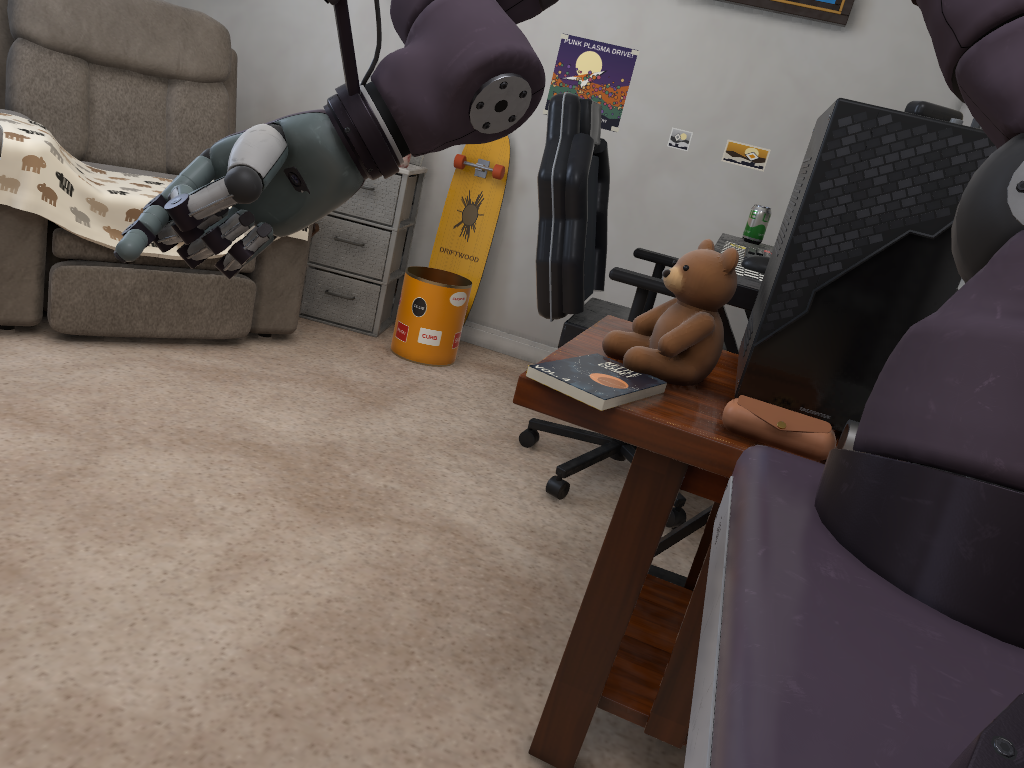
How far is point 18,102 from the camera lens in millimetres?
2620

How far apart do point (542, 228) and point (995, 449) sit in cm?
177.1

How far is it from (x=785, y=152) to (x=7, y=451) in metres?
2.607

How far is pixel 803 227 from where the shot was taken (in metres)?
1.117

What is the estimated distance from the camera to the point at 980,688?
0.299m

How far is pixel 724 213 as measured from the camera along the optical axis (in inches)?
119.52

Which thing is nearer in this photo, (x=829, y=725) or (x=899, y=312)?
(x=829, y=725)

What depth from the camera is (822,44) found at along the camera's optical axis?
281.0cm

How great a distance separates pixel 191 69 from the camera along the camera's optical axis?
9.528 feet

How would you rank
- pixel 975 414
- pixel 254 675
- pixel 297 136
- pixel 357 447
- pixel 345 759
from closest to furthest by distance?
1. pixel 975 414
2. pixel 297 136
3. pixel 345 759
4. pixel 254 675
5. pixel 357 447

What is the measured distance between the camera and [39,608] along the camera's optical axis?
1.335 meters

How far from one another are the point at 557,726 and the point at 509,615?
1.280 feet

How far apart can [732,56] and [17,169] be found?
234.0 cm

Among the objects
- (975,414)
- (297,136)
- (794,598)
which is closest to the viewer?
(794,598)

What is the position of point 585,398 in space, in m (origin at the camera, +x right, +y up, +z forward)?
(0.097, -0.019, 1.059)

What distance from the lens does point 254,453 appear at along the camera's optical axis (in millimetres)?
2032

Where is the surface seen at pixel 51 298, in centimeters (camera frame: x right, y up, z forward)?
(-135.4, 25.1, 235.4)

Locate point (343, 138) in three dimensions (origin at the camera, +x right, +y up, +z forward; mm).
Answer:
(-109, 158, 517)

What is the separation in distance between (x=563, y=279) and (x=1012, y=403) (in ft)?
5.713

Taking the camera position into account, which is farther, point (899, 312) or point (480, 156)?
point (480, 156)

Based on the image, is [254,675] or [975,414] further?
[254,675]

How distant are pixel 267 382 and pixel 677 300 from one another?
160.2cm

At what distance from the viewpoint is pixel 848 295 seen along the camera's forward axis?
1.126 meters
